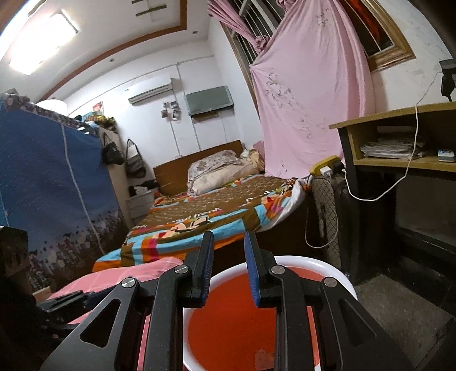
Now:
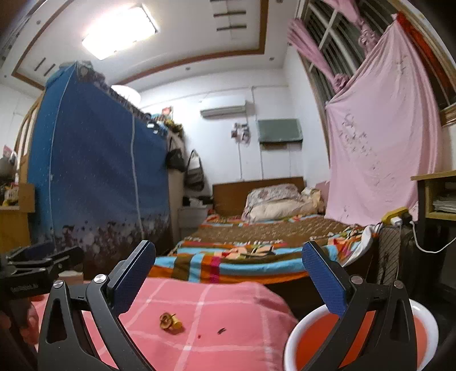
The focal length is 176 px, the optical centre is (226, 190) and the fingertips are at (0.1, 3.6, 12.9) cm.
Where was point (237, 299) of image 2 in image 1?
[143, 274]
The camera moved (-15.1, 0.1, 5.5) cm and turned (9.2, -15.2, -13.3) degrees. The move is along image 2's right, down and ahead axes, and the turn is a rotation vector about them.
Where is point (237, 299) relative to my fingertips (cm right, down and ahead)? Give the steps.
Same point in image 1: (143, 274)
Lens distortion: too large to triangulate
Depth by eye ≈ 26.2 cm
Right of the camera ≈ 2.0 cm
Down from the camera ≈ 18.8 cm
Offset = (right, down, depth) - fingertips = (2.0, 18.8, 26.2) - (0.1, 3.6, 12.9) = (1.9, 15.2, 13.3) cm
Is that point where the fingertips would close? no
